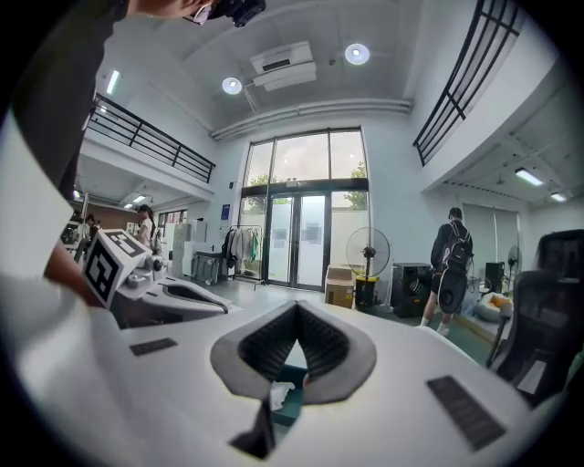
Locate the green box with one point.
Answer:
[290, 382]

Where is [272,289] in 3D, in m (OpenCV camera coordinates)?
(-0.597, 1.435, 3.197)

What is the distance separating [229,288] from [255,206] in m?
2.345

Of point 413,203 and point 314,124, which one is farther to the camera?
point 314,124

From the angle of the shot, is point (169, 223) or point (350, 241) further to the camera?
point (169, 223)

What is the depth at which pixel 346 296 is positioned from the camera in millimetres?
2225

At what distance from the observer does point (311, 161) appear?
143.32 inches

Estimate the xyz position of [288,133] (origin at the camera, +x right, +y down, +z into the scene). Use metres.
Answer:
(-0.263, -3.183, 3.964)

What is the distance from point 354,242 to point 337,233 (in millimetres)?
976

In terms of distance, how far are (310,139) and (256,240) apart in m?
3.388

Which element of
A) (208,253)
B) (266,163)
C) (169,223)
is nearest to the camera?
(208,253)

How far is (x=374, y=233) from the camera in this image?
6.747 feet

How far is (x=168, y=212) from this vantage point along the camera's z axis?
503.1cm

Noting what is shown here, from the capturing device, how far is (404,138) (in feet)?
8.801

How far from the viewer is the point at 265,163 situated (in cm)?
408.1

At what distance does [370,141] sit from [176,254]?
21.914ft

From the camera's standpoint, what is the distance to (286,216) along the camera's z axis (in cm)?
362.5

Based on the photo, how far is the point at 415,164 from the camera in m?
2.561
